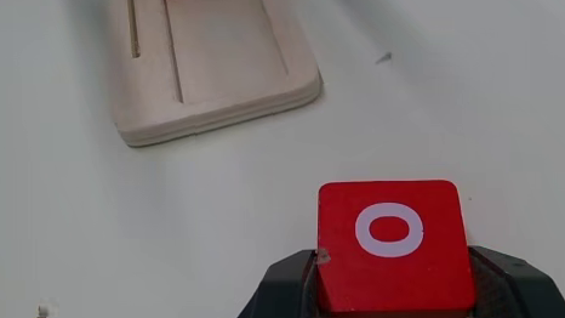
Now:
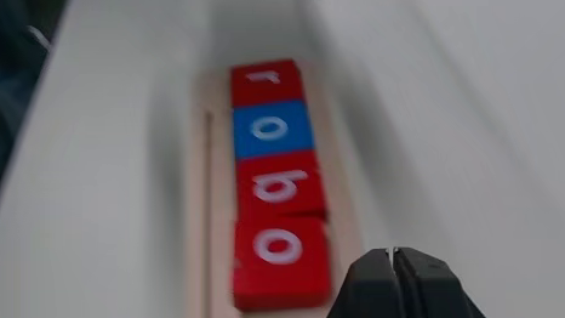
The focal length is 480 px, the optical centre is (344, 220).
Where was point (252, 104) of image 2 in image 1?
out of view
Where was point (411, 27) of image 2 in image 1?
out of view
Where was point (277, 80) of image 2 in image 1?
out of view
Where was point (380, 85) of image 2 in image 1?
out of view
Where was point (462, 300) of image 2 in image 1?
on the gripper
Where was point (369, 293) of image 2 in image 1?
on the gripper
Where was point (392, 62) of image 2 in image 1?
out of view
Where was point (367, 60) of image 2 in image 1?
out of view
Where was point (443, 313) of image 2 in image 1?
on the gripper
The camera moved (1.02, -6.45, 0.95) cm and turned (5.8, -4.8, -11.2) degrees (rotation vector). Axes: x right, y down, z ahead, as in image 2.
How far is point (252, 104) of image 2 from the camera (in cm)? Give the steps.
Match in image 1: out of view, so can't triangulate
Depth ≈ 20.4 cm
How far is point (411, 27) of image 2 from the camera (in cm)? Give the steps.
Match in image 1: out of view, so can't triangulate
Depth ≈ 27.1 cm
